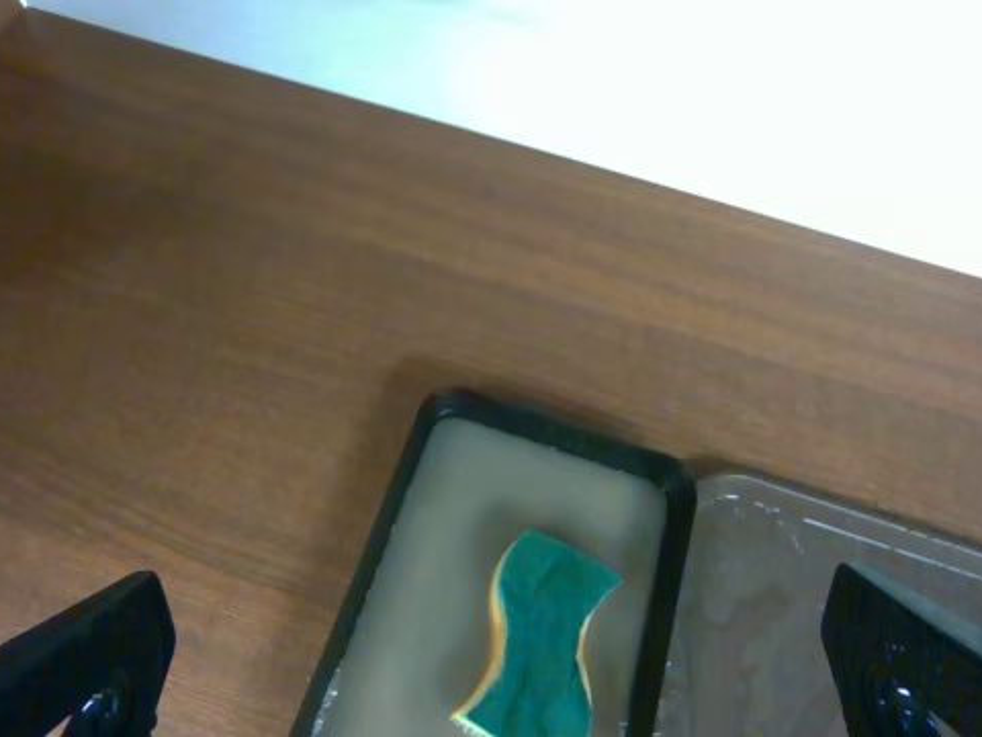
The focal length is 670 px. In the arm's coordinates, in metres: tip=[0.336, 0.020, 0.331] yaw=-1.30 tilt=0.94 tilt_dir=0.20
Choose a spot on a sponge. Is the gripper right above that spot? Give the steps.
Sponge: at (530, 703)
Where the gripper would land: (439, 688)
Gap right in the image ≈ 0.051 m
Gap up in the image ≈ -0.008 m
Image right, in the arm's axes = (cos(yaw), sin(yaw)) = (cos(-1.30), sin(-1.30)) = (0.267, -0.964)
Image up, in the arm's axes = (-sin(yaw), cos(yaw)) = (0.964, 0.267)
Move = gap right × image right + gap up × image up = 0.051 × (0.267, -0.964) + (-0.008) × (0.964, 0.267) = (0.006, -0.051) m
Goal = tip + move = (0.336, 0.020) + (0.006, -0.051) = (0.342, -0.031) m
Length of the move = √(0.006² + (-0.051)²) = 0.051 m
Lined up (within 0.02 m)? 0.051 ≥ 0.02, so no
